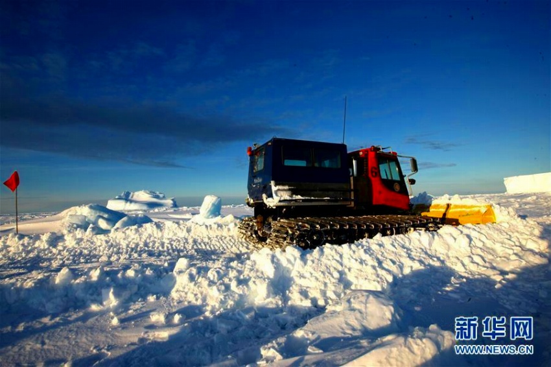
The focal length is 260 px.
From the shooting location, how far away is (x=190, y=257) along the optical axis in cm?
759

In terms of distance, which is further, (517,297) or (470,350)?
(517,297)

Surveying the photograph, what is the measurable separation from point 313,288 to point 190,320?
80.1 inches

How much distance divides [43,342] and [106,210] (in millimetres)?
14678

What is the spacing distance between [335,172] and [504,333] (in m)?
5.39

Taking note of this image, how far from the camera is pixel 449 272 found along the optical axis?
5238mm

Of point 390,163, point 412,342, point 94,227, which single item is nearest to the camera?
point 412,342

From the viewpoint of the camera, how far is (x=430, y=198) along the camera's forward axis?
37.1 ft

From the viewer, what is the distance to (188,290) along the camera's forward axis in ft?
15.2

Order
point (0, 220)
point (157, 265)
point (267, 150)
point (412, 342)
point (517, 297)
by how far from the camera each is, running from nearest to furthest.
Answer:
point (412, 342) → point (517, 297) → point (157, 265) → point (267, 150) → point (0, 220)

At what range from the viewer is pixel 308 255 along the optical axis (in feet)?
18.2

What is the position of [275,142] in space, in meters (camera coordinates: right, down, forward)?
(0.01, -1.14, 7.43)

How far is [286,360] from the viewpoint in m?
2.47

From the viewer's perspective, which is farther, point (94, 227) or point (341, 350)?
point (94, 227)

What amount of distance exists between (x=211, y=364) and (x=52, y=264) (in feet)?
23.2

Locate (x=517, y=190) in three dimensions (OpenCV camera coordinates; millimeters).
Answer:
(37801, 1164, 41188)

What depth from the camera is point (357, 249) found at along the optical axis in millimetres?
5766

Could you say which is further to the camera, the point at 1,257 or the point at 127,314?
the point at 1,257

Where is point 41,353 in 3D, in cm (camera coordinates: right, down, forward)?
(-282, 204, 318)

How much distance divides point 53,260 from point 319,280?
25.3 ft

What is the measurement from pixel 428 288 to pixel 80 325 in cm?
550

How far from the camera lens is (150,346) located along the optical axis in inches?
126

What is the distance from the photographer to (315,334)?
2988 mm
